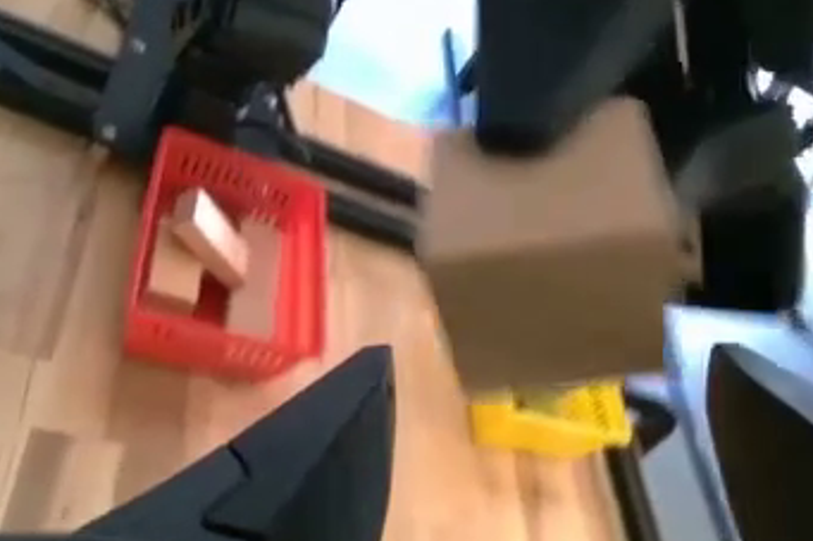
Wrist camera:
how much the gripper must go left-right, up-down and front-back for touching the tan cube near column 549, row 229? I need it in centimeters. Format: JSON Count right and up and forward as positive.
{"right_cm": -0.3, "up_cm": 2.2, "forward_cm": -0.1}
